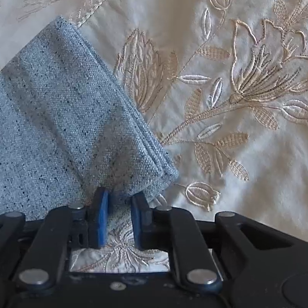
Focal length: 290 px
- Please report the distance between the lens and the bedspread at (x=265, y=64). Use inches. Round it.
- Somewhere near 6 in.
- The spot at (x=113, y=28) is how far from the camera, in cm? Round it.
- Its depth is about 20 cm.
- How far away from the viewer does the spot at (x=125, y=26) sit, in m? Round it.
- Close to 0.20 m.
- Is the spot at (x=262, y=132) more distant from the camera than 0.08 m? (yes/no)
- yes
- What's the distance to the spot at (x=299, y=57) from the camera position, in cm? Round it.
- Somewhere near 15 cm.
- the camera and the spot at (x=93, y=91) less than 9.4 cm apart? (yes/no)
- no
